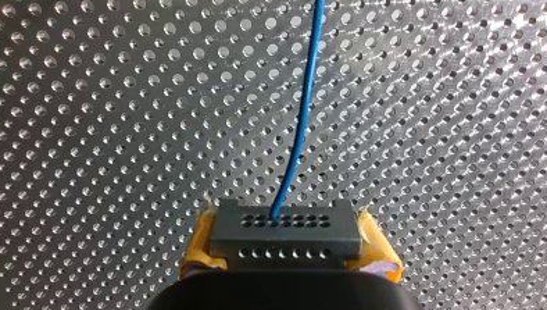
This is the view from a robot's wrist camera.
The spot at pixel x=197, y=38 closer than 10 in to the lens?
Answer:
no
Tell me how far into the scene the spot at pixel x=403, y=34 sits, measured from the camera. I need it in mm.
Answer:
It's 341 mm away.
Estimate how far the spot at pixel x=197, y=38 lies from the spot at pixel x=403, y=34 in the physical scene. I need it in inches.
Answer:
That's roughly 6.5 in.
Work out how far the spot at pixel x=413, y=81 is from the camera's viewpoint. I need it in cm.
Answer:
It's roughly 35.7 cm from the lens.
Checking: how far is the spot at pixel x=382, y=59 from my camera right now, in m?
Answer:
That's 0.349 m.
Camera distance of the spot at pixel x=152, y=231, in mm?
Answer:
Maybe 418 mm.
